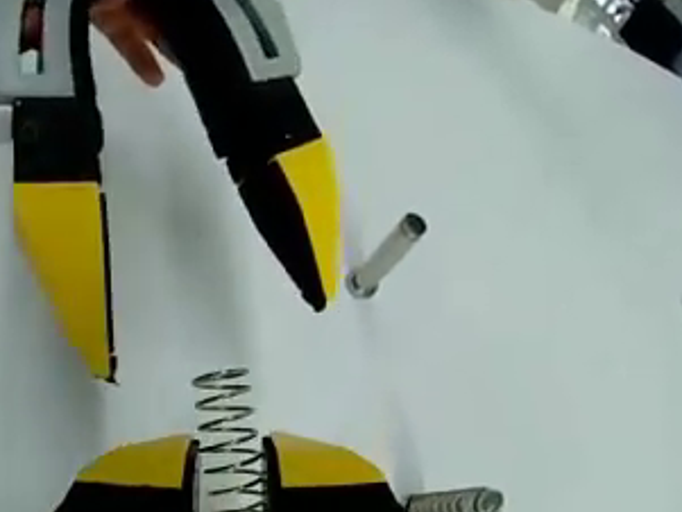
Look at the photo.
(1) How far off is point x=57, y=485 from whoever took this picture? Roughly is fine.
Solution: Around 15 cm.
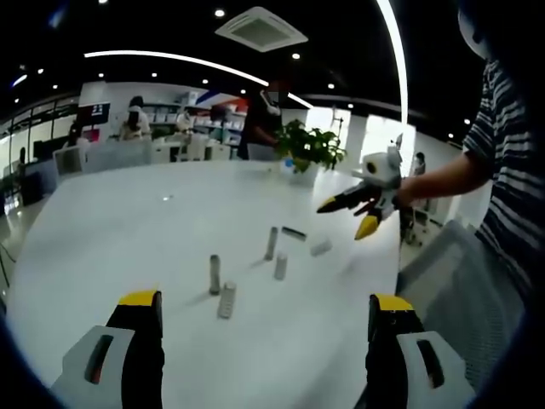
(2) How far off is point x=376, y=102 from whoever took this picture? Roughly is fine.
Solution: Around 341 cm.
